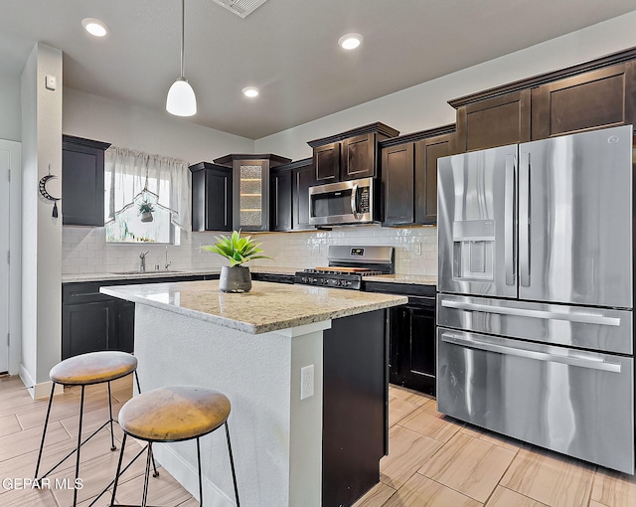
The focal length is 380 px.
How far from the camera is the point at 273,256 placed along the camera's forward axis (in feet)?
18.0

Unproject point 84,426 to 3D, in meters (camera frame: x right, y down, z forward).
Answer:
(-1.57, 1.17, 2.54)

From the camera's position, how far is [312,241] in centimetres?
490

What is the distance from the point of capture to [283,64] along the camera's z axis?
3.36 m

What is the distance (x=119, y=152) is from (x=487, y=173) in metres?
3.83

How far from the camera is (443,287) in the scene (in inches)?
105

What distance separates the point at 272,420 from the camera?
1446 millimetres

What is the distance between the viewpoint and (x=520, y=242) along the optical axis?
2.28 metres

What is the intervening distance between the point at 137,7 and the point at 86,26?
1.71 feet

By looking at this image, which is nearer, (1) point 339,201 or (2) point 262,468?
(2) point 262,468

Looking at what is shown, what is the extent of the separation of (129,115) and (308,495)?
4359 mm

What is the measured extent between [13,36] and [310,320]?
3.43 m

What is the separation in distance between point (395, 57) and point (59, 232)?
3.21 metres

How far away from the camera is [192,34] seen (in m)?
2.90

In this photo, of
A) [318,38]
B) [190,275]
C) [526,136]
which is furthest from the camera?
[190,275]

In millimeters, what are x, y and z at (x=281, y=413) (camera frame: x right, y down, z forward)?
(-136, 597, 1410)

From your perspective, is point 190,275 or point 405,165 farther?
point 190,275

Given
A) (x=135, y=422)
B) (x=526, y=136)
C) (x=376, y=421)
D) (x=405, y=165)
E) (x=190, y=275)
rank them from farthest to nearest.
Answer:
(x=190, y=275) > (x=405, y=165) > (x=526, y=136) > (x=376, y=421) > (x=135, y=422)

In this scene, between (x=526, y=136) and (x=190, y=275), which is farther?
(x=190, y=275)

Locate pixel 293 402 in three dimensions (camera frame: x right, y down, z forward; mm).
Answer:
(-90, 547, 1389)

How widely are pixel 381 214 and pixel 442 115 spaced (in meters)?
1.11

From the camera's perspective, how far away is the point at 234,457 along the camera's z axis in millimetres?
1650

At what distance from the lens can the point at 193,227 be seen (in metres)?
4.95
